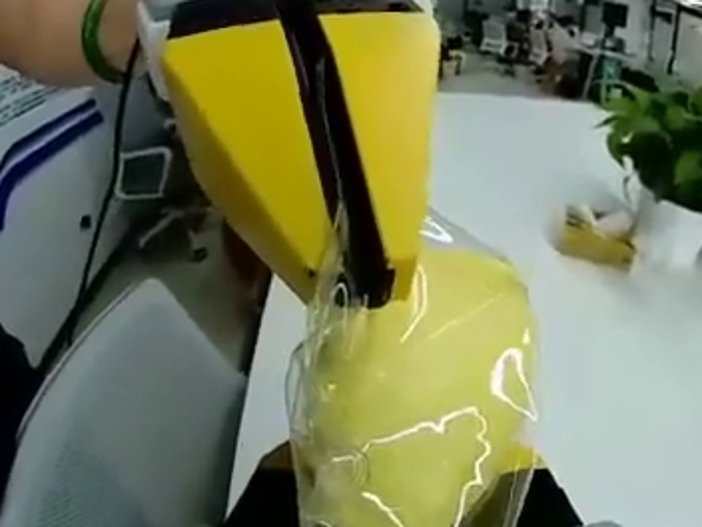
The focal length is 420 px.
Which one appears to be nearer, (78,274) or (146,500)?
(146,500)

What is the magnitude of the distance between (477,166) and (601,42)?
549.6 centimetres

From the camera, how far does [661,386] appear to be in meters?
0.40

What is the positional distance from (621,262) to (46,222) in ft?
6.48

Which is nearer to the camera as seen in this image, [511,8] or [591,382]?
[591,382]

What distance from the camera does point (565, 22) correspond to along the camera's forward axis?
4647 mm

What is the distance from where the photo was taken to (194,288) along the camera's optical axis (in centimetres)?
186.8

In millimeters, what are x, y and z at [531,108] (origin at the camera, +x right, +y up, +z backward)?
(688, 600, -1443)

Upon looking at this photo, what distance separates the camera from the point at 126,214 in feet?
6.90

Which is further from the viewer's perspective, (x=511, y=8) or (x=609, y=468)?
(x=511, y=8)

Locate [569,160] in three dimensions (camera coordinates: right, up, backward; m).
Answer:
(0.576, 0.273, -0.988)

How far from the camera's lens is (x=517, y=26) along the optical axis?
501.3 centimetres

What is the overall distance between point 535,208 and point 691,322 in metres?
0.39

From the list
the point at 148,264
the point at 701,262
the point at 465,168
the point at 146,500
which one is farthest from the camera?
the point at 148,264

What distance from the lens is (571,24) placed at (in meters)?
4.62

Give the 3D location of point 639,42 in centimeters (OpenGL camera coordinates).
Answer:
(383.4, 300.6, -414.1)

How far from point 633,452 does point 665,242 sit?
39.1 cm

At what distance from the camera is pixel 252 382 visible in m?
0.46

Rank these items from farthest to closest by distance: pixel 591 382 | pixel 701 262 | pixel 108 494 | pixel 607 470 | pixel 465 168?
pixel 465 168, pixel 701 262, pixel 591 382, pixel 607 470, pixel 108 494

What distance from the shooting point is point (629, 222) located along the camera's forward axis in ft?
1.90

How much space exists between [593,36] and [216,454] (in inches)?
250.36

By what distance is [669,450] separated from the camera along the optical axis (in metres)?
0.32

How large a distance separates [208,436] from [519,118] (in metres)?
1.35
